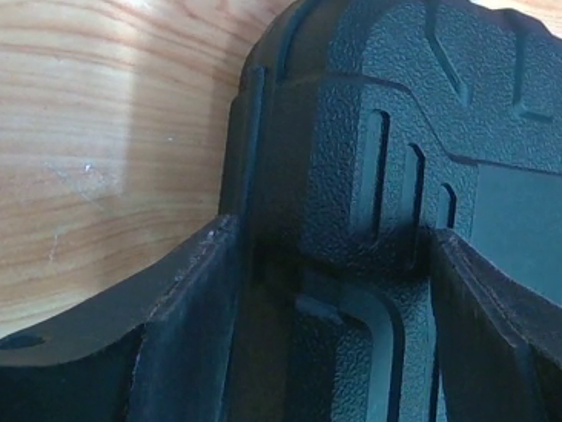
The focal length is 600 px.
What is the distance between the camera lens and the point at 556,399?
0.059m

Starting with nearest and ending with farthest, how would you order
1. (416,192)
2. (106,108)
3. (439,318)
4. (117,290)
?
(117,290)
(439,318)
(416,192)
(106,108)

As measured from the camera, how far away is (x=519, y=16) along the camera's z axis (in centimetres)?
16.0

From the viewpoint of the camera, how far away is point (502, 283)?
0.331 ft

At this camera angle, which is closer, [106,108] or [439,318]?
[439,318]

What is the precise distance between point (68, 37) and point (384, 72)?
8.5 cm

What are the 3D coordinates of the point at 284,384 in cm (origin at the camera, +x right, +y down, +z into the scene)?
(0.1, 3.9, 13.9)

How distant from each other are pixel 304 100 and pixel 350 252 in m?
0.037

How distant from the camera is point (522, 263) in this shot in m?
0.165

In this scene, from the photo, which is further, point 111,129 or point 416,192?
point 111,129

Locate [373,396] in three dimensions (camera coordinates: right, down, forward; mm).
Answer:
(22, 43, 141)

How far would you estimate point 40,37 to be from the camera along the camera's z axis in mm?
158

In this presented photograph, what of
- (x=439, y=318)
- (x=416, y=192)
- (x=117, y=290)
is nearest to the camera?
(x=117, y=290)

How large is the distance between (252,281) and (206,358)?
38mm

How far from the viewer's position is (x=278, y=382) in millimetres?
141

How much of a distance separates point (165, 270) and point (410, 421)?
0.250 ft

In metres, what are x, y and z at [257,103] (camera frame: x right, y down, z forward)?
(-0.006, -0.027, 0.152)

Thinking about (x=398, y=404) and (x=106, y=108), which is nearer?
(x=398, y=404)

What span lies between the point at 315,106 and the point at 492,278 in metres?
0.056

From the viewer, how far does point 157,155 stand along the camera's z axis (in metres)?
0.178

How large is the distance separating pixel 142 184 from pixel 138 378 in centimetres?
10.6

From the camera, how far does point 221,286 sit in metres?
0.125

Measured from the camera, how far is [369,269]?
137 mm
